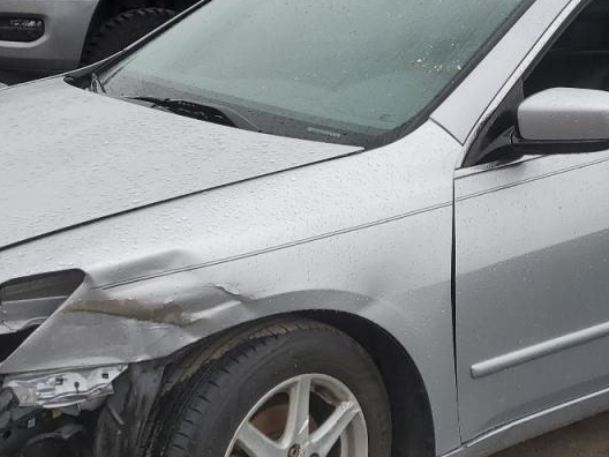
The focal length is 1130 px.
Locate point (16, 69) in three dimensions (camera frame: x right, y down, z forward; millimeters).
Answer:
(-1795, -989, 7056)

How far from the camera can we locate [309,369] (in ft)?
8.57

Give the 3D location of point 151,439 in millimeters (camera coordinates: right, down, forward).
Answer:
(-336, 464, 2477)

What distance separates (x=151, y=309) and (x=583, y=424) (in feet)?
6.83

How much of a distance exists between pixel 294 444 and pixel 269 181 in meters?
0.63

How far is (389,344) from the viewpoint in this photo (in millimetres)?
2782

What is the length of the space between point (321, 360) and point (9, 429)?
716 millimetres

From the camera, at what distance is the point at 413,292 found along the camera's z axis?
9.02ft

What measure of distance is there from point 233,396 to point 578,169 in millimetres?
1210

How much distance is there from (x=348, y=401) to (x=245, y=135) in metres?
0.76

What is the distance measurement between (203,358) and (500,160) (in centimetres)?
96

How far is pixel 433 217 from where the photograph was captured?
9.13 feet

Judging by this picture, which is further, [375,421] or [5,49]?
[5,49]

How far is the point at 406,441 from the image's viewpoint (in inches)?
117

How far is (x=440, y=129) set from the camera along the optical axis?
2.90 meters

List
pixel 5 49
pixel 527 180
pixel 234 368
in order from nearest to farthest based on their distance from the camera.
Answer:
pixel 234 368 < pixel 527 180 < pixel 5 49

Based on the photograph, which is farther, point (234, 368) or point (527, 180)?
point (527, 180)

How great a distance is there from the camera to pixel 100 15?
717 centimetres

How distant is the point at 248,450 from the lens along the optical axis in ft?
8.50

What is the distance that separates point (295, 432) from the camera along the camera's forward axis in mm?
2665

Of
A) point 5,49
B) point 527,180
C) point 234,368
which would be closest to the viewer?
point 234,368

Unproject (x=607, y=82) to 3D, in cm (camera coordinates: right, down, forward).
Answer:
(96, -46, 358)
